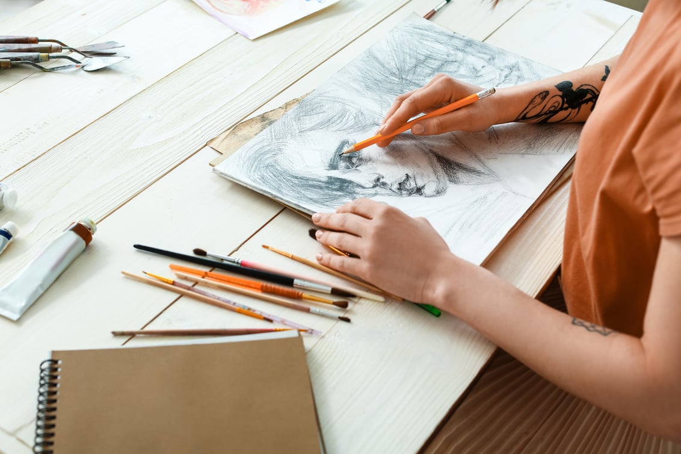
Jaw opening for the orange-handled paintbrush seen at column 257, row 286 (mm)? approx. 7 mm
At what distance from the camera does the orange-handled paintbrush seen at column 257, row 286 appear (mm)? approx. 767 mm
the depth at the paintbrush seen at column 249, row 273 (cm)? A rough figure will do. approx. 77 cm
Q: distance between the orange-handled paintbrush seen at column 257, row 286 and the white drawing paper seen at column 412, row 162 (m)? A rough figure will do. approx. 0.22 m
